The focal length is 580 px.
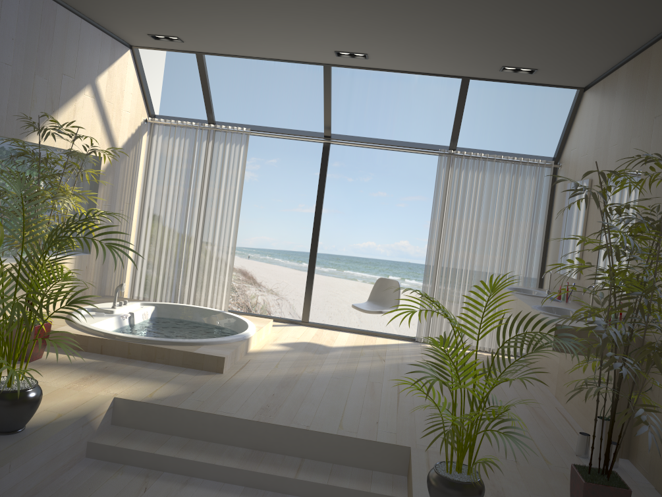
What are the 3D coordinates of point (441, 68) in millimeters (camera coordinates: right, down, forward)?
(1029, -1684, 5364)

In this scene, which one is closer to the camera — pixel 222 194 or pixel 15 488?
pixel 15 488

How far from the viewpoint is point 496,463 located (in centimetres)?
339

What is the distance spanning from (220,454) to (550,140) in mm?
14188

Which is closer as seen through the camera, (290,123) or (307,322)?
(307,322)

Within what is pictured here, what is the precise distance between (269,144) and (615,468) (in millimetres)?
13903

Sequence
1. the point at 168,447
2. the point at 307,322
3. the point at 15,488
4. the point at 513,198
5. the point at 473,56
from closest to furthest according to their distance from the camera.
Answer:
the point at 15,488, the point at 168,447, the point at 473,56, the point at 513,198, the point at 307,322

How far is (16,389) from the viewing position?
2.94 m

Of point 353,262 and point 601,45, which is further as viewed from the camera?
point 353,262

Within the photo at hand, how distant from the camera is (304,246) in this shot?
1673 cm

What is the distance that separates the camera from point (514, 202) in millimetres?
6126

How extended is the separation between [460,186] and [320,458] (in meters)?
3.54

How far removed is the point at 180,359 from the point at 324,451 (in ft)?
4.86

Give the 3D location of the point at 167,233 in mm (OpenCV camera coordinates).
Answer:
(-1853, -170, 6614)

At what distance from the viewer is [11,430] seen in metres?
2.97

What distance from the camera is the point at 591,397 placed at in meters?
4.06

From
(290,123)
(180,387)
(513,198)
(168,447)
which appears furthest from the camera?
(290,123)

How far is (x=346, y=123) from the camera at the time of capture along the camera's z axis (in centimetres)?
1653

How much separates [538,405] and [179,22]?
170 inches

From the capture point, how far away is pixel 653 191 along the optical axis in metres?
3.73

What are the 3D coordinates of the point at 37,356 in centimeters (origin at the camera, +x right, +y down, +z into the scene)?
(-208, 77, 420)

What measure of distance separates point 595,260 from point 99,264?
15.3ft

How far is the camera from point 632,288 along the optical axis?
2.54 metres
